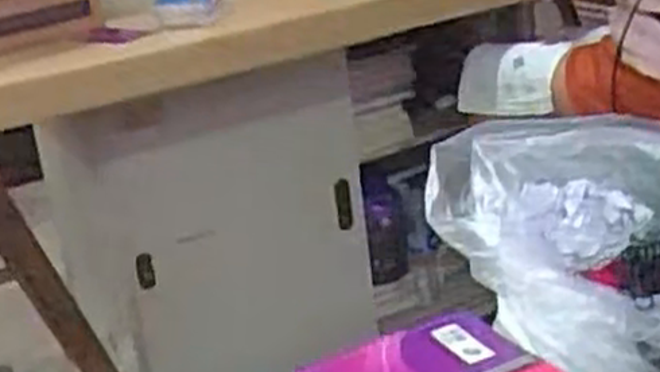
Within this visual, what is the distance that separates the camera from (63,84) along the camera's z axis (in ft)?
4.740

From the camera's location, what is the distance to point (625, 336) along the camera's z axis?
0.614 m

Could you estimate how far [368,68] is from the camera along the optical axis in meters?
1.961

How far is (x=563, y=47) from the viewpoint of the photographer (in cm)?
162.1

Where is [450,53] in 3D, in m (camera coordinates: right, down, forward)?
(0.226, -0.249, 1.927)

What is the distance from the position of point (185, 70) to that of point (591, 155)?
32.27 inches

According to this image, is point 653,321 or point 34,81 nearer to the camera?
point 653,321

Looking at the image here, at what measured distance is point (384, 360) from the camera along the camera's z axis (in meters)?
0.665

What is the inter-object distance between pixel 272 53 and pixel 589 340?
1.135 meters

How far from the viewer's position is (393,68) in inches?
76.92

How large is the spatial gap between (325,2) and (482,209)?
40.90 inches

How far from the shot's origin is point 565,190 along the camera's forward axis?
2.330 ft

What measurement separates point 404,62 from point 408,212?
1.015 ft

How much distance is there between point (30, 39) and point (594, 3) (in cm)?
108.3

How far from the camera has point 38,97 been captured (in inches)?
57.56

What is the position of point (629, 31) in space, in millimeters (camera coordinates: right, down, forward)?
(440, -226, 1486)

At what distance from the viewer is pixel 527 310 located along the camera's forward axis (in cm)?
64.6

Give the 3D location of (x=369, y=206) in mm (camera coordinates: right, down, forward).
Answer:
(79, 41, 2047)

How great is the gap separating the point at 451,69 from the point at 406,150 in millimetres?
177
